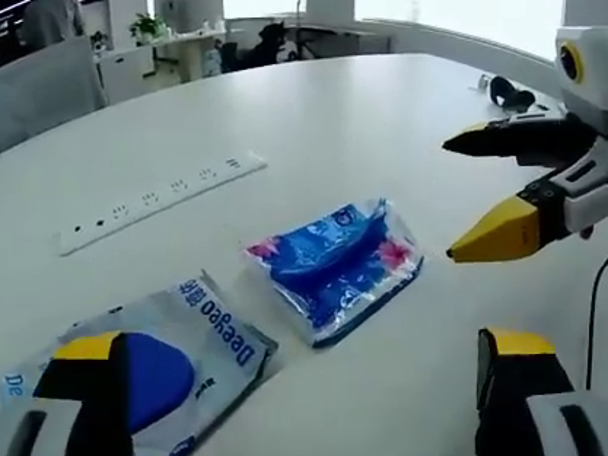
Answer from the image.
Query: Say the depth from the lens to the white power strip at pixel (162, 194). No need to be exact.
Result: approx. 36 centimeters
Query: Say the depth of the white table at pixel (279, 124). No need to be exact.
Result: approx. 53 centimeters
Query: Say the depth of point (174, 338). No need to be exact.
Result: approx. 20 centimeters
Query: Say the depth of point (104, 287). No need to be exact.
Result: approx. 24 centimeters
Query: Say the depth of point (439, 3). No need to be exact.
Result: approx. 165 centimeters
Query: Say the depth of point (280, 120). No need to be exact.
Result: approx. 55 centimeters
